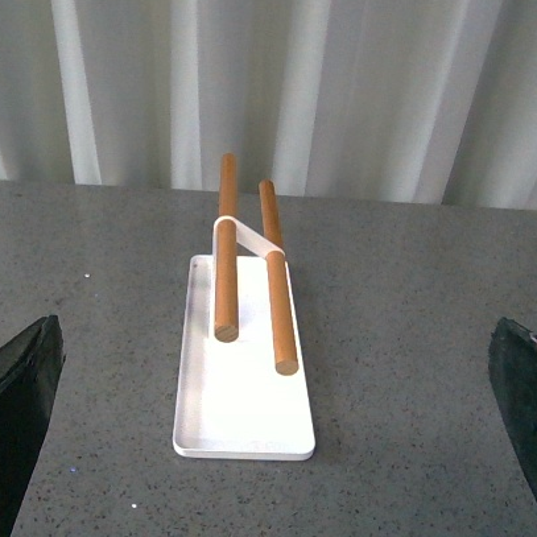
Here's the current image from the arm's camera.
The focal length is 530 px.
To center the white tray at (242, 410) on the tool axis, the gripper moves 0.7 centimeters to the right and 26.4 centimeters down.
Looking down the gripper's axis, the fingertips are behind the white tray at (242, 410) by 21.1 centimeters.
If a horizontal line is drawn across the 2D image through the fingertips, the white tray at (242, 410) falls below it.
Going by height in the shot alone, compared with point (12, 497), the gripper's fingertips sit higher.
